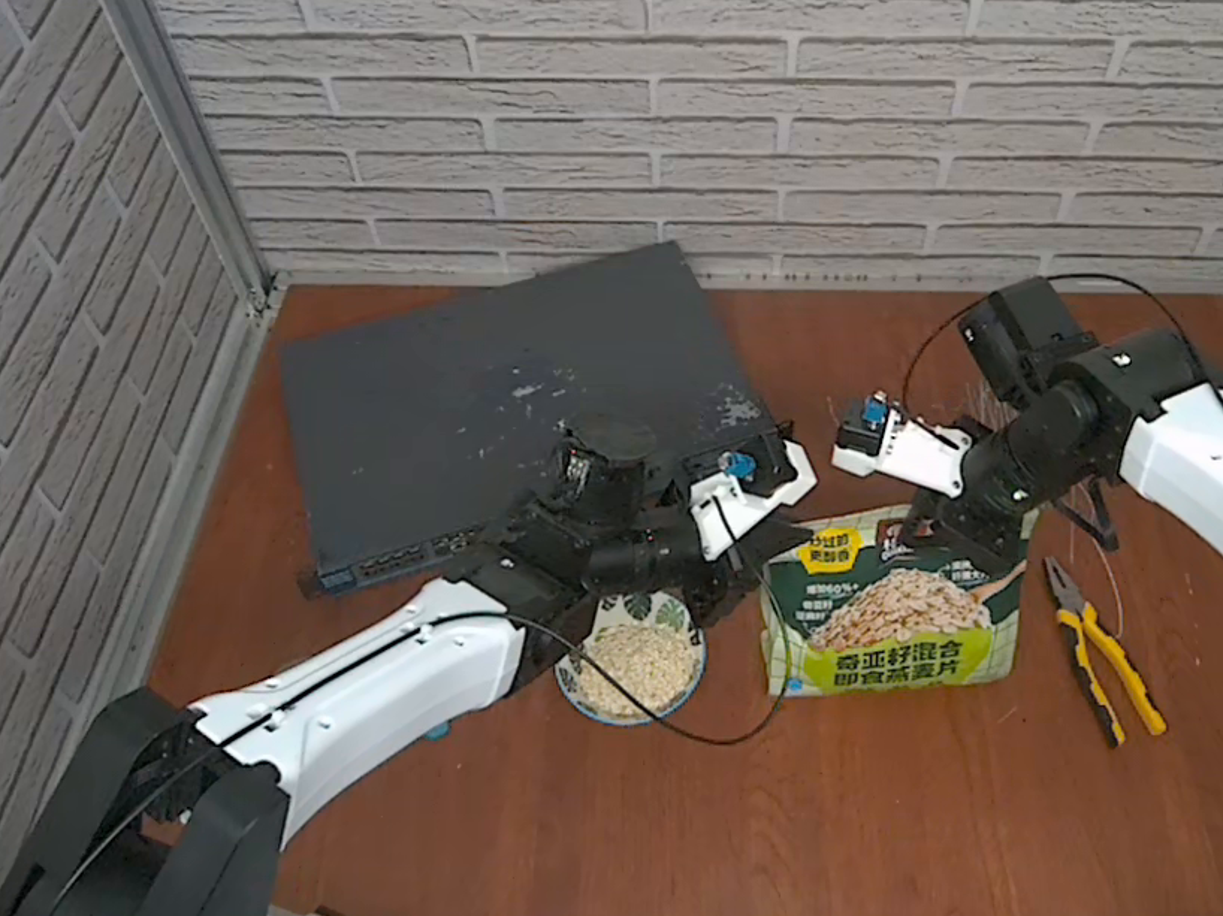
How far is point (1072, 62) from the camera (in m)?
1.052
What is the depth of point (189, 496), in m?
1.105
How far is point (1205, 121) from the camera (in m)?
1.101
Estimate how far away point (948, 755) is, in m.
0.896
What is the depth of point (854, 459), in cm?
74.1
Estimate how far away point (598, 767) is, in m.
0.887
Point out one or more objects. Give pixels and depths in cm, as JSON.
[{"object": "yellow black pliers", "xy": [1081, 623], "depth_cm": 95.4}]
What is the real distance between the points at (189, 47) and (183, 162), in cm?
12.4
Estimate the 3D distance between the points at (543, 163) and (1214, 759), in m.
0.844
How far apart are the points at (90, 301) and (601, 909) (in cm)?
67.4
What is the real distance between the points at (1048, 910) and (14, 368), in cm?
90.1
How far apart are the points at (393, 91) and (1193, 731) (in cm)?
94.5
